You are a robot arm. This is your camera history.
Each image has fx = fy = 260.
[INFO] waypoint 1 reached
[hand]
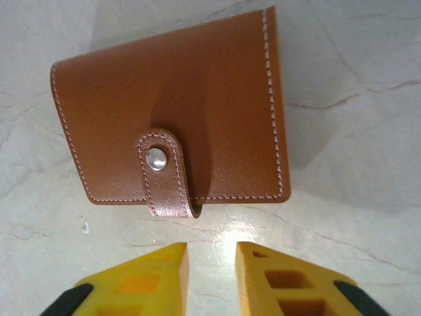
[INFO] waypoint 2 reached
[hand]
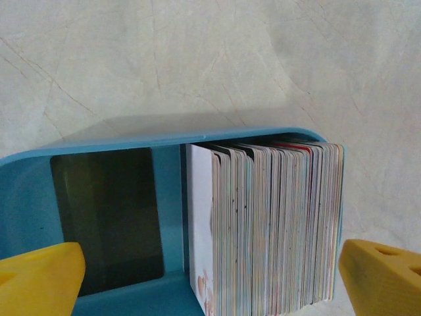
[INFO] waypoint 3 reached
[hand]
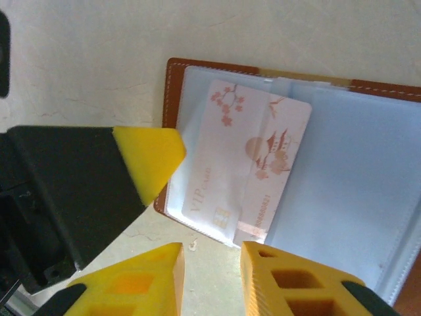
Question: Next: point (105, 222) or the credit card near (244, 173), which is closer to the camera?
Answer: point (105, 222)

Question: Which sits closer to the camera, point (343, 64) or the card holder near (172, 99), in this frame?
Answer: point (343, 64)

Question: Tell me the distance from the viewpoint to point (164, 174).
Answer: 11.6 centimetres

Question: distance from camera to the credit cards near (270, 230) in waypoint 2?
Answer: 12.0 centimetres

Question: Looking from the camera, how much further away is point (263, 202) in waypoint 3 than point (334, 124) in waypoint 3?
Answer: 2.1 centimetres

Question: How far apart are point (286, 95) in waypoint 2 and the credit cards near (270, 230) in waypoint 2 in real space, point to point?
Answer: 10.1 centimetres

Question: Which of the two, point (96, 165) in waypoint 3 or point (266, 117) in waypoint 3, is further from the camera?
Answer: point (266, 117) in waypoint 3

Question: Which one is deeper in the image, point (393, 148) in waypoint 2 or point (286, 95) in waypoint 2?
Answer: point (393, 148) in waypoint 2

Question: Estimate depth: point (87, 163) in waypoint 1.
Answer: 12.5 centimetres

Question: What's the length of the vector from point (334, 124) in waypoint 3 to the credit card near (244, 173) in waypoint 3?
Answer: 5.0 centimetres

